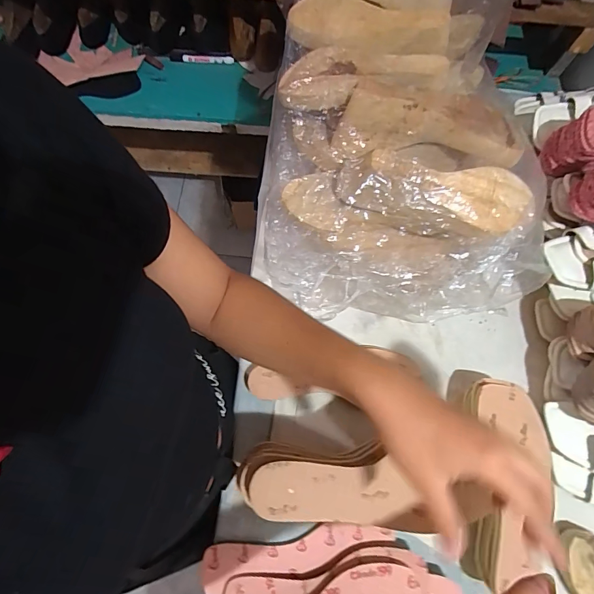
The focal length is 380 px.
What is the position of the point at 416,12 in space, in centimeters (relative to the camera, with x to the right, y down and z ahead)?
(15.3, -36.4, 48.9)

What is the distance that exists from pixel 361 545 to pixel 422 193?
43.7cm

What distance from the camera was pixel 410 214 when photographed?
41.7 cm

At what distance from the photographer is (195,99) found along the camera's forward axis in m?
0.90

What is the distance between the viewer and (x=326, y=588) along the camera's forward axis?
0.45 metres

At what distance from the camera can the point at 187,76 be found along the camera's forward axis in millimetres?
924

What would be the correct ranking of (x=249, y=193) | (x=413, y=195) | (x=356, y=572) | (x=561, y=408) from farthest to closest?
(x=249, y=193) > (x=561, y=408) > (x=356, y=572) > (x=413, y=195)

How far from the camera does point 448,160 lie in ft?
1.50

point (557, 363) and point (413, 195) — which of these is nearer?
point (413, 195)

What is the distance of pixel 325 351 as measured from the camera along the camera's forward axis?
0.990 ft

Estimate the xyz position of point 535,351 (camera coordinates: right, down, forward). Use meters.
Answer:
(0.366, 0.083, 0.589)

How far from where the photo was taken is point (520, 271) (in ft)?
1.62

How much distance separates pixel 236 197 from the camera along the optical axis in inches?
53.28

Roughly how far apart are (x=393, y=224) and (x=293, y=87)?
8.72 inches

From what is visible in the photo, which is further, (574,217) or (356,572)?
(574,217)

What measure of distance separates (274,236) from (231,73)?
675 millimetres

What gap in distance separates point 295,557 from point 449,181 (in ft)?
1.61

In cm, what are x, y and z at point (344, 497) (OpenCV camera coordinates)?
(4.4, 18.6, 35.7)

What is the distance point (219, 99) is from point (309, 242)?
0.64m

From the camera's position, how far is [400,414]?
262 millimetres

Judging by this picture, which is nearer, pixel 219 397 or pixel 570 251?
pixel 219 397

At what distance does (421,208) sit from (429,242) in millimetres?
107

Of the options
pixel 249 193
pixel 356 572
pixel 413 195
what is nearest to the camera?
pixel 413 195
